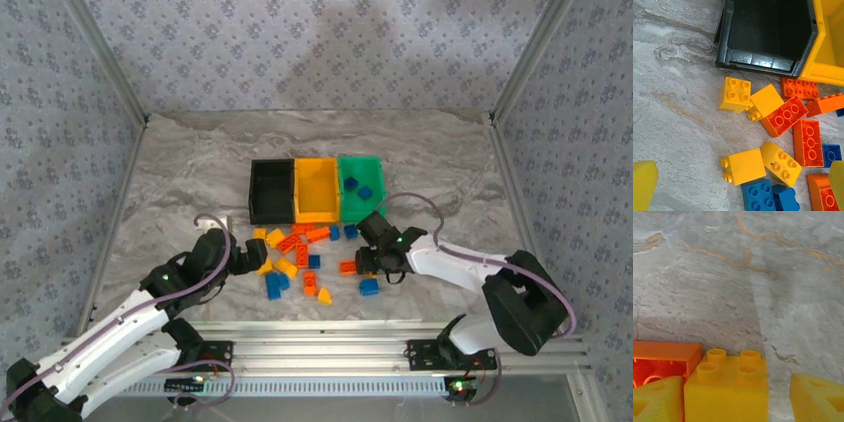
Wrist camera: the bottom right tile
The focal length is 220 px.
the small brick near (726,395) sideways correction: 0.4 centimeters to the left
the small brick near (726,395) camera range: 7.7 centimeters
